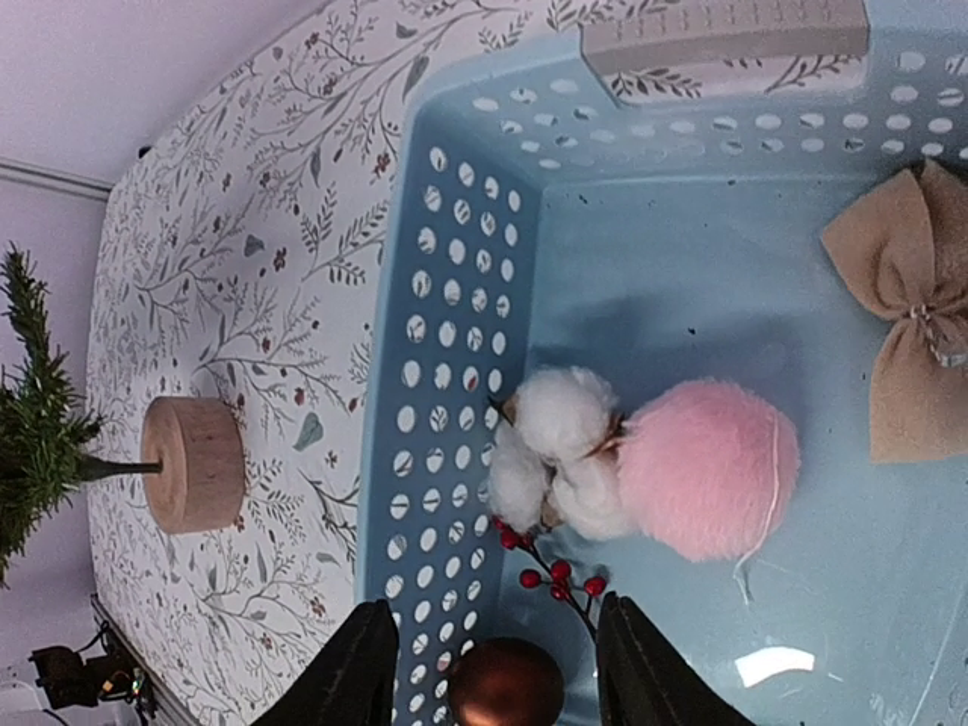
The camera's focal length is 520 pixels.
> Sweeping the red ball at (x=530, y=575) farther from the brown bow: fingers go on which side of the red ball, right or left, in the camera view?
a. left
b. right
b. right
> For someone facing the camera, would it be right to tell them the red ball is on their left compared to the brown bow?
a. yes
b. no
b. no
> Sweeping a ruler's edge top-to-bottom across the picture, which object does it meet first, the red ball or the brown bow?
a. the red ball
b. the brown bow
b. the brown bow
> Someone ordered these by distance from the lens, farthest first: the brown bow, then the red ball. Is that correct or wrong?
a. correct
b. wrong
b. wrong
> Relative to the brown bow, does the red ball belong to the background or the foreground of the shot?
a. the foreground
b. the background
b. the background
